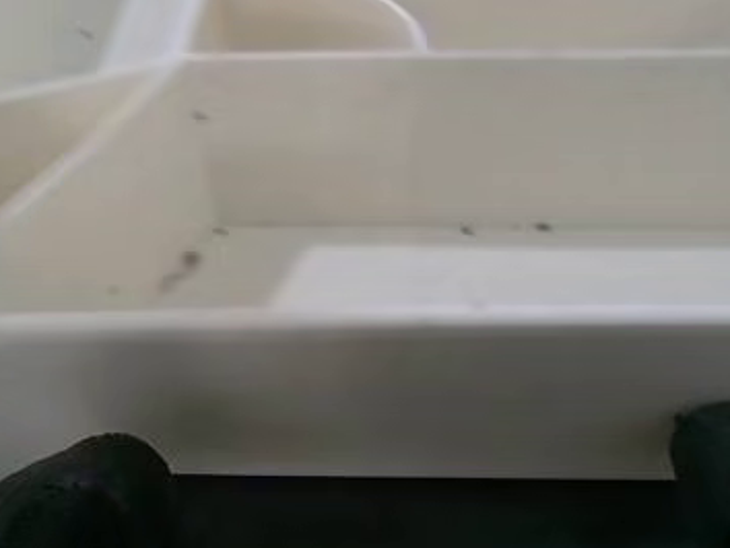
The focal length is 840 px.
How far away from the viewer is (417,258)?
142mm

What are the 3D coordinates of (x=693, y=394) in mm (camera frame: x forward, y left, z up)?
(90, -35, -13)

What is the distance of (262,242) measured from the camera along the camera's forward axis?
0.476 feet

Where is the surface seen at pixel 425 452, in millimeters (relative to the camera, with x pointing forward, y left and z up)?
(100, -7, -21)

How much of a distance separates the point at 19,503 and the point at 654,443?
0.066m

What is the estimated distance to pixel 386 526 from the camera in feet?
0.342

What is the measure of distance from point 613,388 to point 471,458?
19mm

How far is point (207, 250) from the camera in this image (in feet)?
0.460

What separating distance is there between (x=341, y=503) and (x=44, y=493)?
0.041 metres

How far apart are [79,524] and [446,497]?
0.152 ft

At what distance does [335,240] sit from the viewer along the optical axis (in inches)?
5.72

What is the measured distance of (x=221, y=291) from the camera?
0.132 meters

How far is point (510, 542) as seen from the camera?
9.9cm

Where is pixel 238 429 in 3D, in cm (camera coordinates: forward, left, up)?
(9.8, 1.5, -1.8)

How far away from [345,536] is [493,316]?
0.036m

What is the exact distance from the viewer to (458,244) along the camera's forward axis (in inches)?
5.67

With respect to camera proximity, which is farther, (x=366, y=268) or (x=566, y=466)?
(x=366, y=268)

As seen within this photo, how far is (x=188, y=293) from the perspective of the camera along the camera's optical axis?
0.127 m
